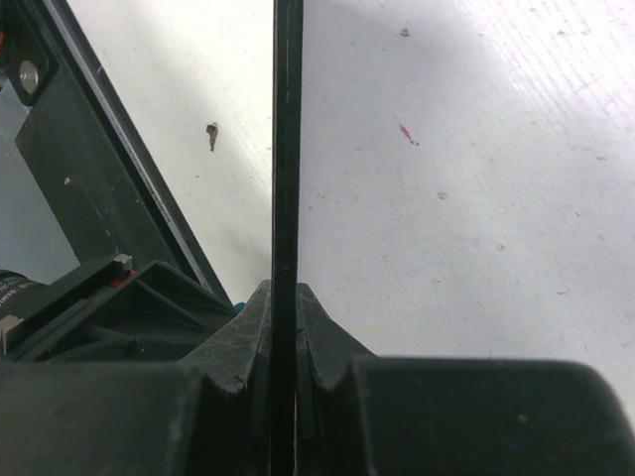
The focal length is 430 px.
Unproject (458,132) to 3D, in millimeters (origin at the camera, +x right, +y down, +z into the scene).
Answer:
(78, -58, 242)

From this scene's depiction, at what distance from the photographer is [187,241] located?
1.210 feet

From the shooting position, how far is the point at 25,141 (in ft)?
1.448

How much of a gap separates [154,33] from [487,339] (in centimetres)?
32.4

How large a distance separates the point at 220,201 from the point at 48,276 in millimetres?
292

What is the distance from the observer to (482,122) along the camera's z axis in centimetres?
23.5

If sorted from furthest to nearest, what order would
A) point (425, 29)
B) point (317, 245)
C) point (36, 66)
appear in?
point (36, 66) > point (317, 245) > point (425, 29)

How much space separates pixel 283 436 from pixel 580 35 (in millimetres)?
223

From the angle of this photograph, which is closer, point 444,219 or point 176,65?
point 444,219

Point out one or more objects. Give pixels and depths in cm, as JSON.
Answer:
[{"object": "whiteboard", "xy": [469, 198], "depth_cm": 24.8}, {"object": "tabletop", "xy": [520, 149], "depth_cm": 23.0}]

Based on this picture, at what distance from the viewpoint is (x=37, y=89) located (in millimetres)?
402

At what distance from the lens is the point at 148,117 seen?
0.352m

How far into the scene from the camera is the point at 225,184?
12.98 inches

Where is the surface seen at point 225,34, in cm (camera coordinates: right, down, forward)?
(-6.4, -14.3, 29.7)

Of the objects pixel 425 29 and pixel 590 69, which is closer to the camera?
pixel 590 69

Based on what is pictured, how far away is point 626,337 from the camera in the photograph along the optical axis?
0.749 ft

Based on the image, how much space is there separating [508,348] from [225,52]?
267mm

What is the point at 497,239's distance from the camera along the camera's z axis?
246 millimetres
